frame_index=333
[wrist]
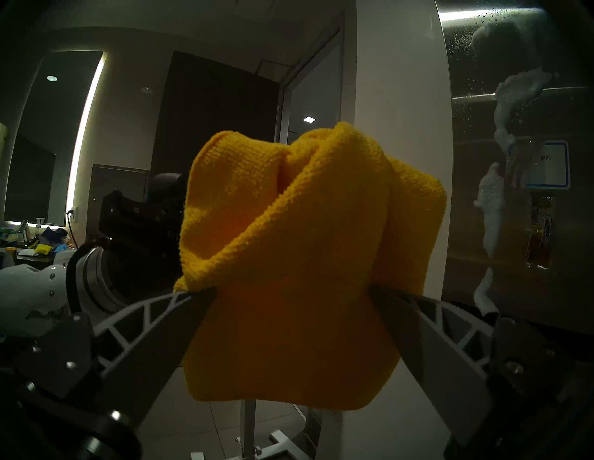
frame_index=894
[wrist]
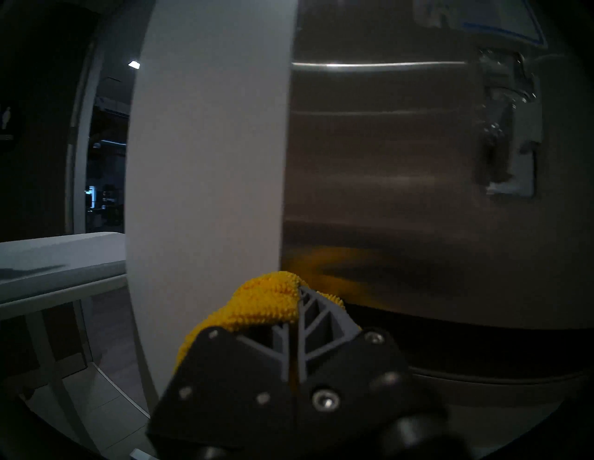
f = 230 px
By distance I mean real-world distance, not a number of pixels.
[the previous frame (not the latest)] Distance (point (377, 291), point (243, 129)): 1.90 m
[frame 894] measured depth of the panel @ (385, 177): 0.12 m
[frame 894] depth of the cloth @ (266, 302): 0.09 m
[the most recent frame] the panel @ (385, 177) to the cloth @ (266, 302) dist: 0.09 m
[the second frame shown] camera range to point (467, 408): 0.10 m
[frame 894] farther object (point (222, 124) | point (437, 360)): point (222, 124)
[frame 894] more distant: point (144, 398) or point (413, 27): point (144, 398)
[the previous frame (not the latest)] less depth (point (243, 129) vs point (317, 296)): point (317, 296)
